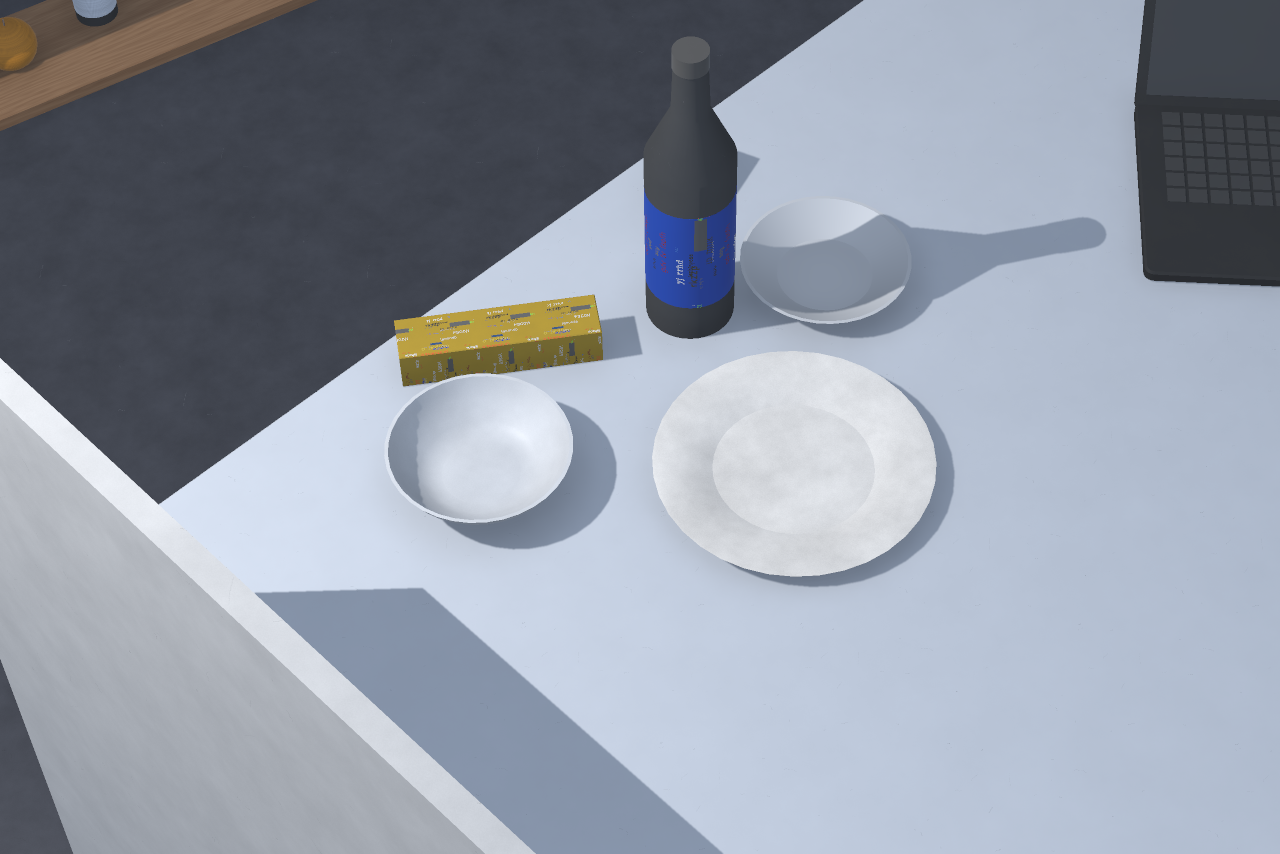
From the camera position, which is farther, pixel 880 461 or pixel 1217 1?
pixel 1217 1

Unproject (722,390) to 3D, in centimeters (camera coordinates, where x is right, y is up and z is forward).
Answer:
(6.9, 3.0, 217.7)

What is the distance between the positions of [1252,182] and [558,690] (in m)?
0.798

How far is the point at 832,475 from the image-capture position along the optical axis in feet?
6.989

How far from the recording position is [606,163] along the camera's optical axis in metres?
3.280

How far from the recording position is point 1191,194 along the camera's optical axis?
2.306m

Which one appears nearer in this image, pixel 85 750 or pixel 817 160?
pixel 85 750

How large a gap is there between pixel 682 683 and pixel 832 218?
1.615 feet

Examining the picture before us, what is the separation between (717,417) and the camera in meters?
2.163

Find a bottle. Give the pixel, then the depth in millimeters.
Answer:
(690,205), 2097 millimeters

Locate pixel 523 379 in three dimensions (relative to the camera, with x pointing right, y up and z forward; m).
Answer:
(-0.098, 0.040, 2.202)

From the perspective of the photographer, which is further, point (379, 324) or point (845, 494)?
point (379, 324)

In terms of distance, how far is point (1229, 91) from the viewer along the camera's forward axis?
2366 mm

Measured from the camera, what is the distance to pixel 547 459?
2132 mm

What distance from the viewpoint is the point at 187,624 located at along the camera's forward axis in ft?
5.356

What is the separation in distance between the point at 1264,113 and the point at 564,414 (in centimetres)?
72.6

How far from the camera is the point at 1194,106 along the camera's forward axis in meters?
2.375

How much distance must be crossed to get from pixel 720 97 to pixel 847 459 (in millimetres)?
1292
